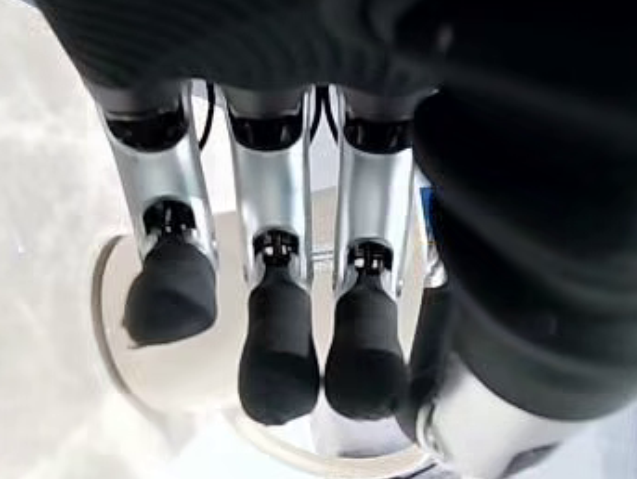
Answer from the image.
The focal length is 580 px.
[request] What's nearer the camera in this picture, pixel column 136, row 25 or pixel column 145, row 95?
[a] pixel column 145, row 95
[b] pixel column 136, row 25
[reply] [b] pixel column 136, row 25
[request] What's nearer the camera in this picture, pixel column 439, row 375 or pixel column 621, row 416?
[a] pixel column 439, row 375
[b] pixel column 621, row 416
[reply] [a] pixel column 439, row 375
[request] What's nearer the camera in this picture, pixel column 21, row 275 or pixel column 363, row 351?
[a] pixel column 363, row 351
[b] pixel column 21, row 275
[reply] [a] pixel column 363, row 351
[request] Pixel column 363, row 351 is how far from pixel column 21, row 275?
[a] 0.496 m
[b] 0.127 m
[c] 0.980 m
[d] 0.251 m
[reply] [b] 0.127 m
